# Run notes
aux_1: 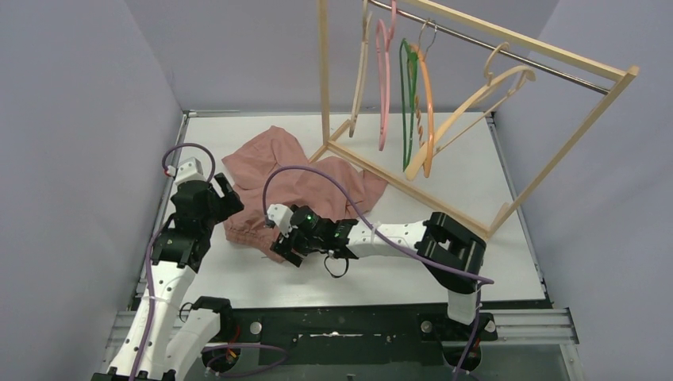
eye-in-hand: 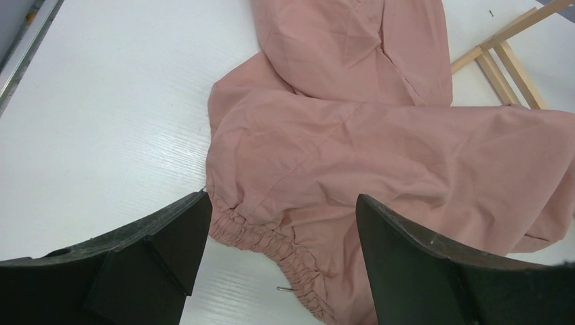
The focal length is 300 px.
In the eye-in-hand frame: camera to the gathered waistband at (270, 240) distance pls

approx. 307 millimeters

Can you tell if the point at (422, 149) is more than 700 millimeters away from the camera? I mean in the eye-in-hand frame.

no

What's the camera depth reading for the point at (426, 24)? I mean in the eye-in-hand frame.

approx. 384 millimeters

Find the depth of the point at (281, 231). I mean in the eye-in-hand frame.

approx. 305 millimeters

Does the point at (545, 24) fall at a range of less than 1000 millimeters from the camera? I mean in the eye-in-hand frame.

yes

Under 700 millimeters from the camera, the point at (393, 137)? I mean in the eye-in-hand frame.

yes

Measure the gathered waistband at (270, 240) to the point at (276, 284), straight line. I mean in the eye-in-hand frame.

approx. 58 millimeters

